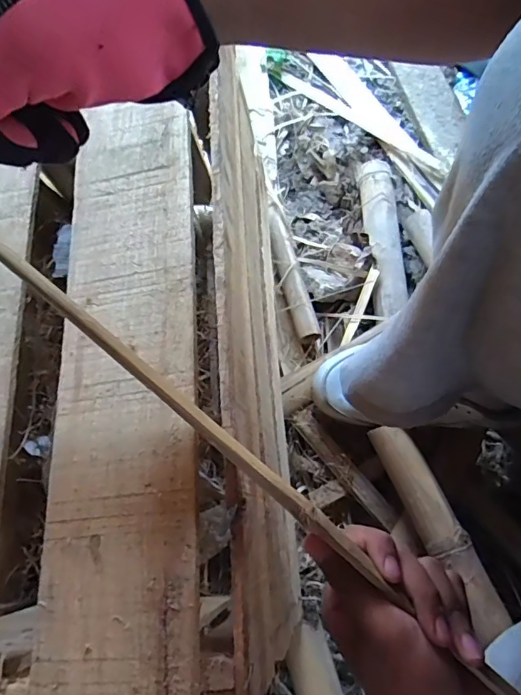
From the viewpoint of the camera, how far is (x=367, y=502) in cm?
59.2

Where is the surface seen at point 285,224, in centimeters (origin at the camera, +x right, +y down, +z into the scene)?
(4.0, -20.1, 78.4)

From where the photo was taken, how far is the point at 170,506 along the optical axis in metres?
0.274

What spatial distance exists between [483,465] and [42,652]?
1.915 feet

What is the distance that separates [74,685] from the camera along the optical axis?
0.250 meters

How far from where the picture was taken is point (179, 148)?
1.190 ft

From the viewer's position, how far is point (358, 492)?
1.966 feet

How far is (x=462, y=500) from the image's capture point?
22.72 inches

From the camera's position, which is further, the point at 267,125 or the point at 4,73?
the point at 267,125

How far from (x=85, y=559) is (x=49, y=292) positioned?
0.492 ft

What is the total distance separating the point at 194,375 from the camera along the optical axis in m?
0.300

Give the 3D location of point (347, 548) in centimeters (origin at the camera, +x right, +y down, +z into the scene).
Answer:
(4.8, 11.0, 26.4)

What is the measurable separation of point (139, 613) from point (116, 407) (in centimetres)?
11.7

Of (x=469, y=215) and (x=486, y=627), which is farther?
(x=486, y=627)

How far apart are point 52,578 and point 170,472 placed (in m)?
0.087

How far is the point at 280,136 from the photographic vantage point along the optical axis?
34.65 inches

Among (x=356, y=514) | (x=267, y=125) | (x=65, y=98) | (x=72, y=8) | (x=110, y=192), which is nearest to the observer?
(x=72, y=8)

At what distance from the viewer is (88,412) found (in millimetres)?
304

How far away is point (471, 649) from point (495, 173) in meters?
0.239

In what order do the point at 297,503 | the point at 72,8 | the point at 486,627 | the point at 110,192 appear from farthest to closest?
the point at 486,627, the point at 110,192, the point at 297,503, the point at 72,8

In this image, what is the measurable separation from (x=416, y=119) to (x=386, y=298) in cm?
38.3

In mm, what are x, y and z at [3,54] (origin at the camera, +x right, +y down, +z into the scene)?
(-89, -102, 169)
